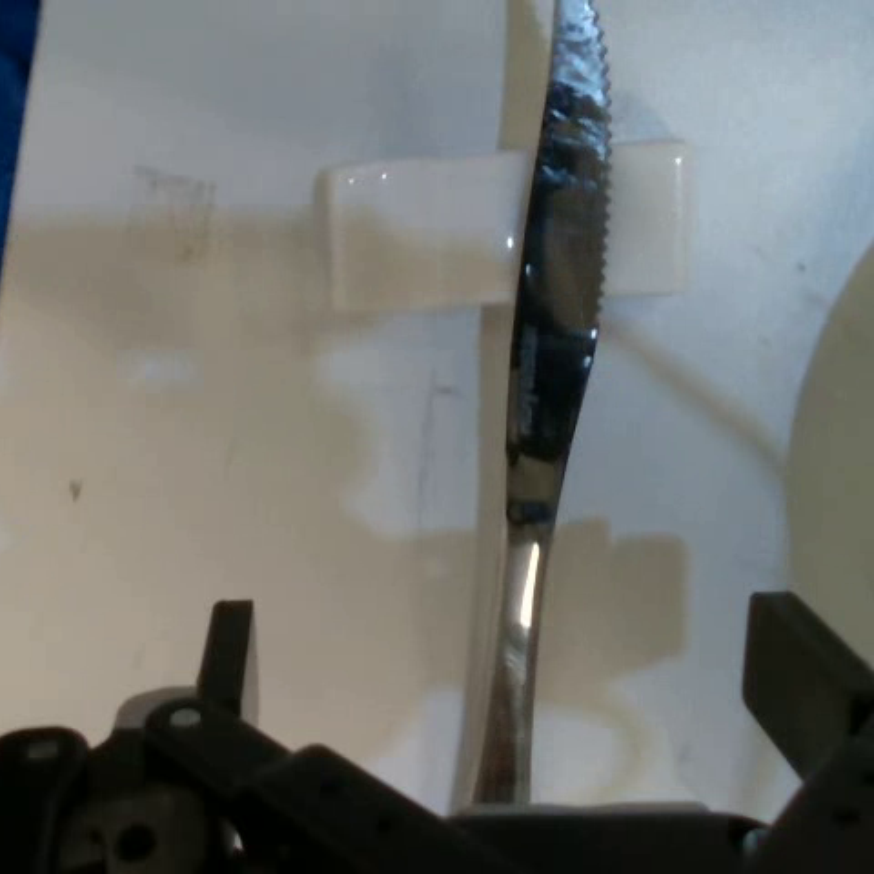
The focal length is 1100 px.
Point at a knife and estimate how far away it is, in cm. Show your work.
Location: (565, 246)
Opposite edges: (509, 398), (580, 406)
Apparent size = √((580 - 509)² + (406 - 398)²) = 71 px
True size ≈ 1.5 cm
Depth = focal length · true size / apparent size = 1100 · 1.5 / 71 = 23.2 cm
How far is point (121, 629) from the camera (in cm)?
27.8
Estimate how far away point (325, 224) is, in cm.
24.7
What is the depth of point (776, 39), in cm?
23.5
